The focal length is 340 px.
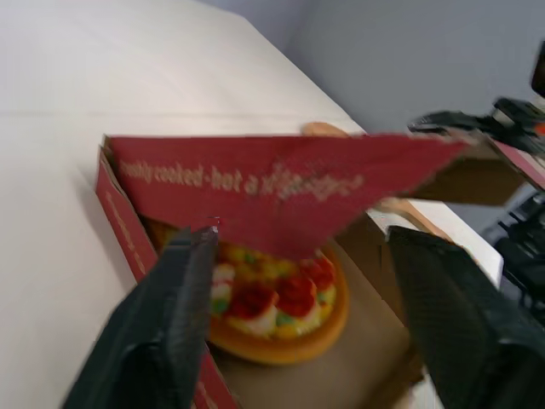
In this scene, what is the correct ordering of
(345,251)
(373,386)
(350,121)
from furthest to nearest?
(350,121) > (345,251) > (373,386)

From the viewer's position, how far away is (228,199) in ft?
0.480

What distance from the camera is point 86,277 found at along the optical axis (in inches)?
7.59

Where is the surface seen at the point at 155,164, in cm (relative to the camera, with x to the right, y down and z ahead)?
(-6.6, -2.3, 18.4)

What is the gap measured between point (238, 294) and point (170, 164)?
0.309ft

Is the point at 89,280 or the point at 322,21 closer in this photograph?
the point at 89,280

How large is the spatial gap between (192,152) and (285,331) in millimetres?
129

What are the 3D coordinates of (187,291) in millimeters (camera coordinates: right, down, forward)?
(-19, 18, 72)

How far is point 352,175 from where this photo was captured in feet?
0.347

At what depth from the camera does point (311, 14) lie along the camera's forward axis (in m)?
0.876

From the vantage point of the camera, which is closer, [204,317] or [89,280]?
[204,317]

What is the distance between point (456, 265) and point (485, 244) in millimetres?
633

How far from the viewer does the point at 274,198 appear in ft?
0.418

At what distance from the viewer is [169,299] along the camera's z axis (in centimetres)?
6.6

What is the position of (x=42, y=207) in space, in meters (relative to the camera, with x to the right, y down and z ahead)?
(-0.146, 0.001, 0.208)

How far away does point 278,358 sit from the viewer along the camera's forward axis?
20.2cm

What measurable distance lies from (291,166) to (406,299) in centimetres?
5.8

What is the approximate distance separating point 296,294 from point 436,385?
0.527ft

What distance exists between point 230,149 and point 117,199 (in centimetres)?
10.1

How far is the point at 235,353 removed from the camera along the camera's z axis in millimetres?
190

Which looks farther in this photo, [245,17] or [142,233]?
[245,17]

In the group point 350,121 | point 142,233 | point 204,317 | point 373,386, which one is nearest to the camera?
point 204,317

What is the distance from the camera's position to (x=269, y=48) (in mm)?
800
